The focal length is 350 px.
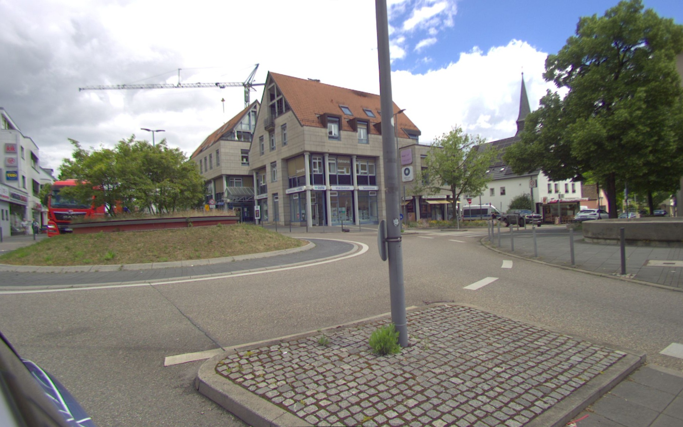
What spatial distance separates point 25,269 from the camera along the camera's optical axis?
9869mm

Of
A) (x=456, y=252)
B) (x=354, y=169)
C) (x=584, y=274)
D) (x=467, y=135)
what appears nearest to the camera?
(x=584, y=274)

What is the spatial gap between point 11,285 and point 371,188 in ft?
107

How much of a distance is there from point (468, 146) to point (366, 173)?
447 inches

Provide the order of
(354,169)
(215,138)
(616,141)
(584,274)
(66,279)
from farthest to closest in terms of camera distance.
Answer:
1. (215,138)
2. (354,169)
3. (616,141)
4. (66,279)
5. (584,274)

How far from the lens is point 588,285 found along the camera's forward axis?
6849mm

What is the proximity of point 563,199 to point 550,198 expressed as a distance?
1346mm

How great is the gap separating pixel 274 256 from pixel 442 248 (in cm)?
675

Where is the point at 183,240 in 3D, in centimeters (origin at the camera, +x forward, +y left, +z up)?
(1225, 529, -93)

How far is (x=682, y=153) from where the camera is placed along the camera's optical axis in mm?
17751

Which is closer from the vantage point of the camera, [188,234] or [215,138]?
[188,234]

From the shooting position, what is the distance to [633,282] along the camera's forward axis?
22.8ft

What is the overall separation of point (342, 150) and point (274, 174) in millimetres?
8168

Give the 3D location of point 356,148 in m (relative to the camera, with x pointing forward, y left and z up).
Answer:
(36.95, -2.10, 6.47)

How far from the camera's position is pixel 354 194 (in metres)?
37.0

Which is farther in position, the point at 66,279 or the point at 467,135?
the point at 467,135

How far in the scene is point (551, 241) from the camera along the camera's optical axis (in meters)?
14.1

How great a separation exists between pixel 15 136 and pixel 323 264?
161ft

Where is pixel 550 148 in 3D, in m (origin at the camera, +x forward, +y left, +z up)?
(21.41, -12.94, 3.74)

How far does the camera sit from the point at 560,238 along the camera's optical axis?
15.4 meters

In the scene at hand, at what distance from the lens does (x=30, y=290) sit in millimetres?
7453

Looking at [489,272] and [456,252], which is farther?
[456,252]

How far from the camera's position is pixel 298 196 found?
36043 mm
